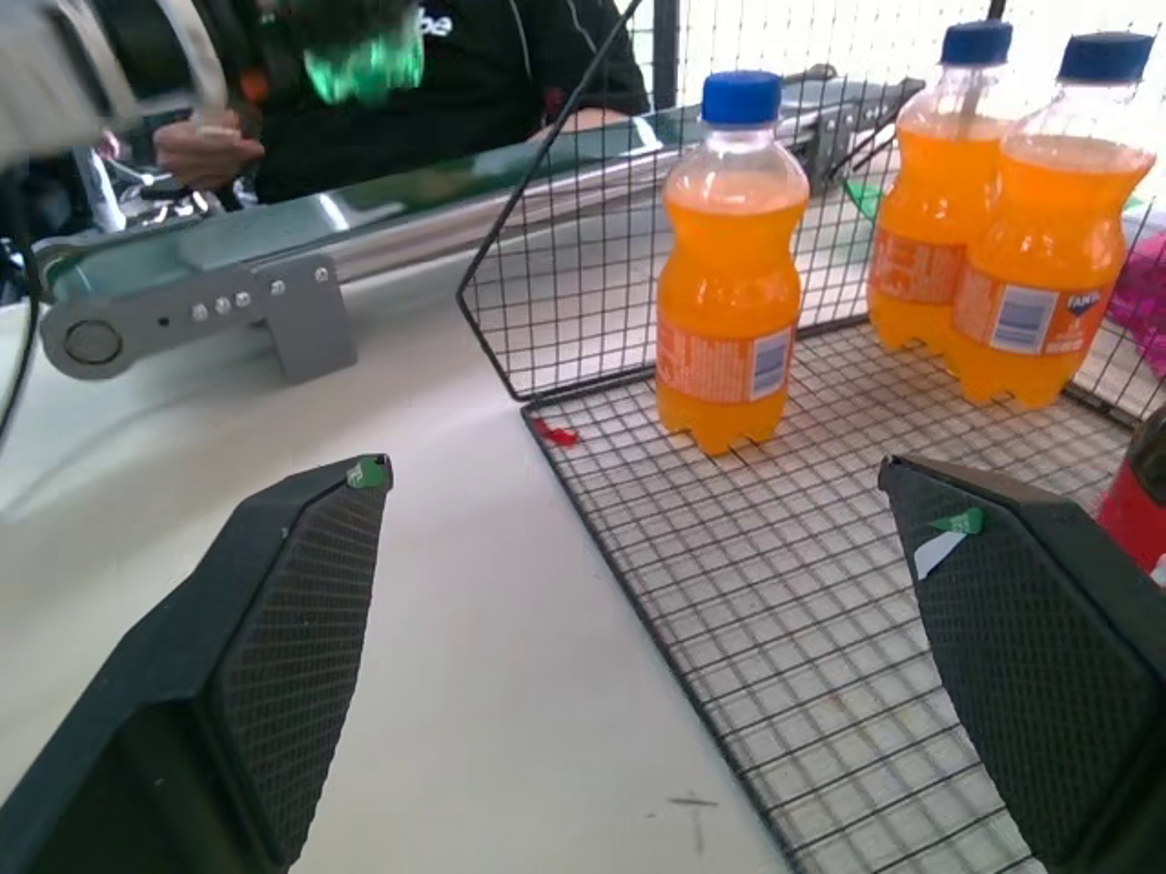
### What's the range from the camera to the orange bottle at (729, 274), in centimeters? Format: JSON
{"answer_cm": 29.2}

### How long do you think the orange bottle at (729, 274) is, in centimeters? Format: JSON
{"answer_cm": 16.2}

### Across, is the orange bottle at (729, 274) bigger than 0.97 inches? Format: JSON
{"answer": true}

